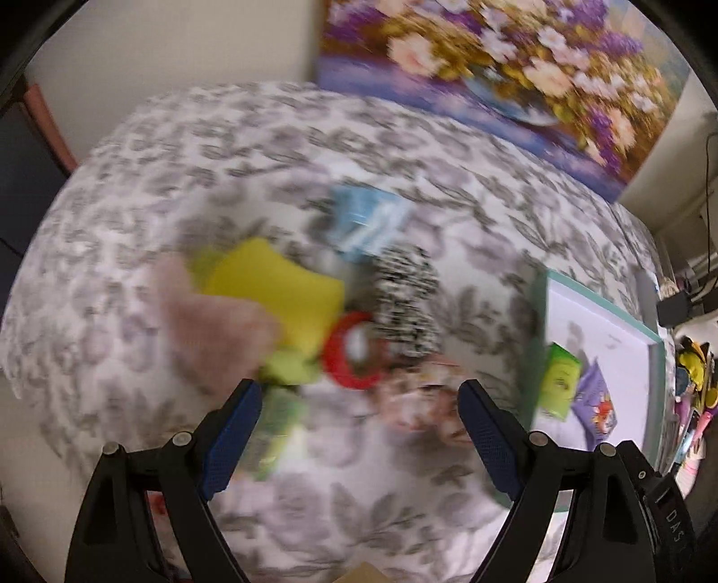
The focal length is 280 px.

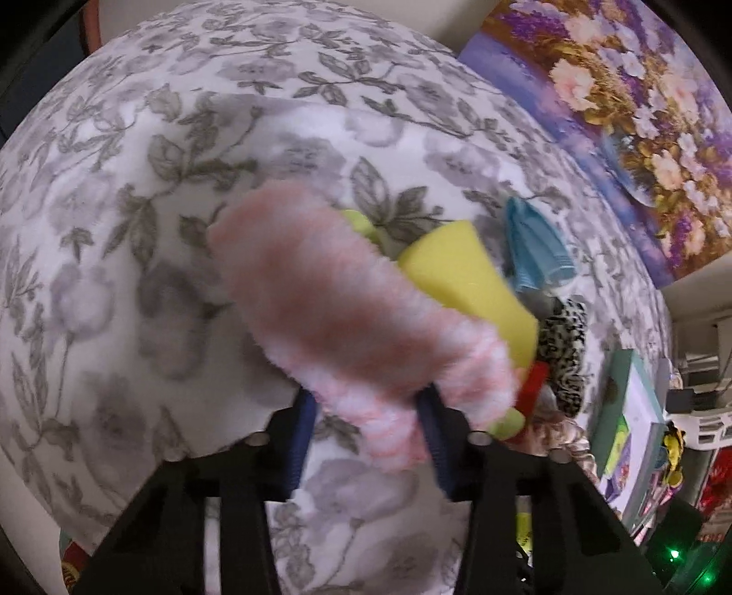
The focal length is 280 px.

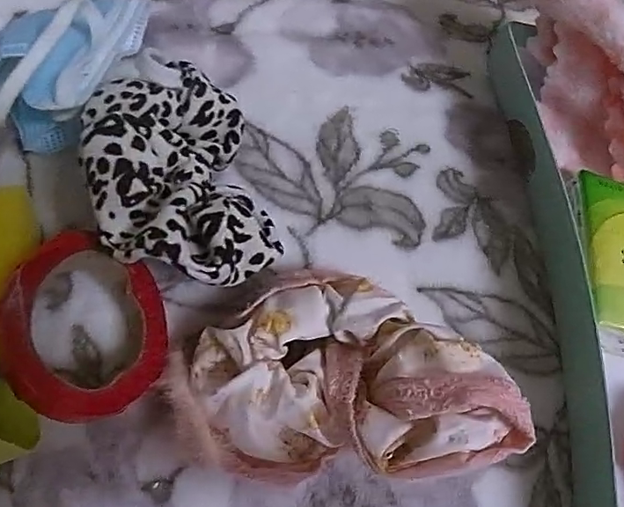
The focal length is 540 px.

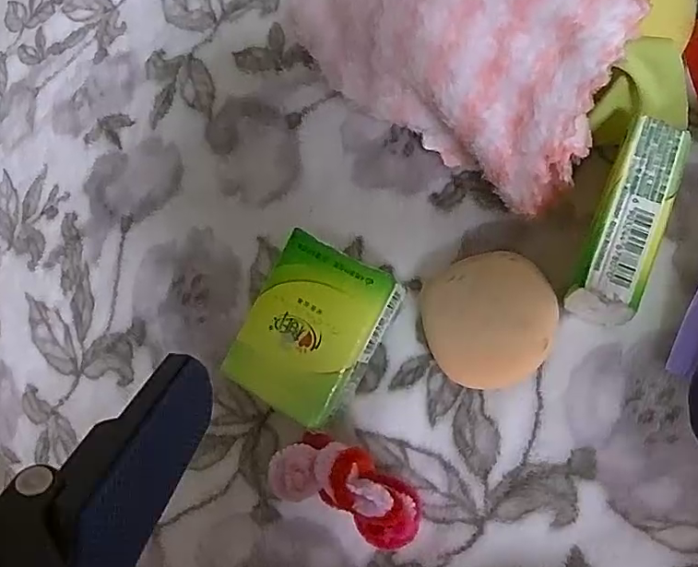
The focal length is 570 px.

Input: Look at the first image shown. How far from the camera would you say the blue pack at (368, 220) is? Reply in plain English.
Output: The depth is 20.0 cm.
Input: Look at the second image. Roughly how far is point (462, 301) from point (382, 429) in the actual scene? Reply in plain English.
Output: approx 6.8 cm
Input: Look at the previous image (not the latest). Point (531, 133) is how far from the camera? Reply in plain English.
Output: That's 20.0 cm.
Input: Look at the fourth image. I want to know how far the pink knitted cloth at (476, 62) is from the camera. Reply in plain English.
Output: 17.1 cm or so.
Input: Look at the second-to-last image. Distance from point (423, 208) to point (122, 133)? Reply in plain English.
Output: They're about 11.1 cm apart.
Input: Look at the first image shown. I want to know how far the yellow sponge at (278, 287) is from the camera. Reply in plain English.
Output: 19.4 cm from the camera.
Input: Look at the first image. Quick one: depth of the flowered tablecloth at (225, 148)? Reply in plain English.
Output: It's 29.8 cm away.
